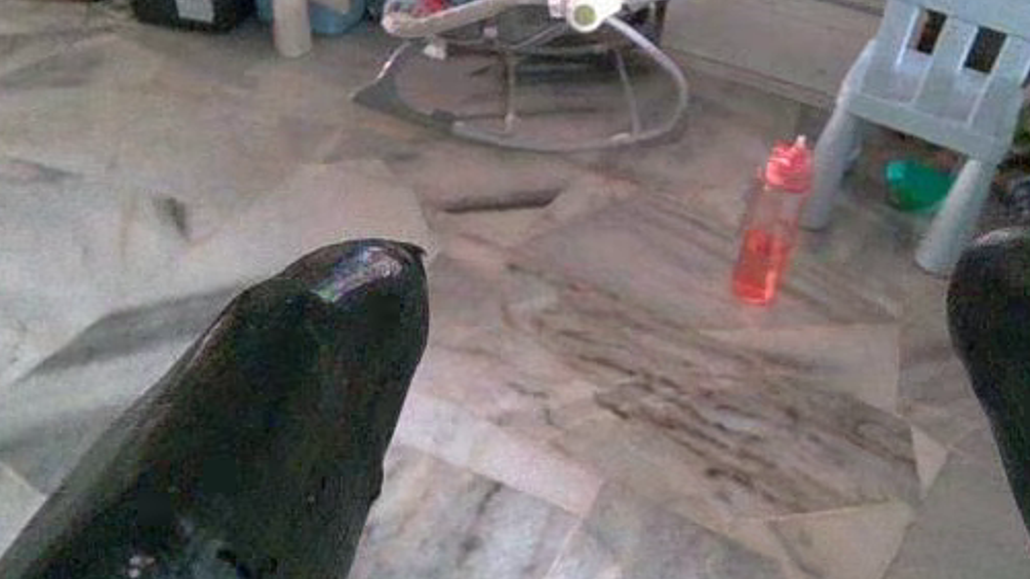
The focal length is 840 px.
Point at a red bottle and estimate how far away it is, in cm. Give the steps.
Pixel: (768, 239)
Edges: (746, 211), (796, 225)
Size in pixels = sqrt((796 - 746)^2 + (225 - 211)^2) = 52 px
Actual size: about 7.7 cm
Distance from the camera = focal length * actual size / size in pixels = 840 * 7.7 / 52 = 124.4 cm
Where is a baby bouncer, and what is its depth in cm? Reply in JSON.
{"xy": [555, 5], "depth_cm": 144.7}
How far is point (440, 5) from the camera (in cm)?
162.6
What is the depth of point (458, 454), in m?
0.998
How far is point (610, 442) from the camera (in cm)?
104.7
